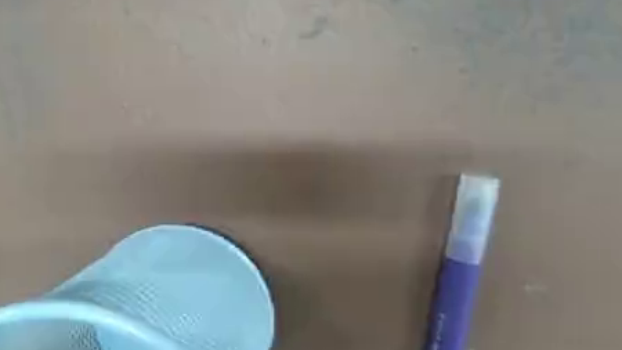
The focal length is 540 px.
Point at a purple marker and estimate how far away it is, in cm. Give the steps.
Pixel: (448, 321)
Opposite edges: (430, 313), (470, 321)
Size in pixels = √((470 − 430)² + (321 − 313)²) = 41 px
Physical size ≈ 1.7 cm
Depth = focal length × physical size ÷ size in pixels = 540 × 1.7 ÷ 41 = 22.4 cm
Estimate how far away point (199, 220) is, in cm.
22.8
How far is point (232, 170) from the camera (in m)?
0.222
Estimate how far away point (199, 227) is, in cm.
22.9
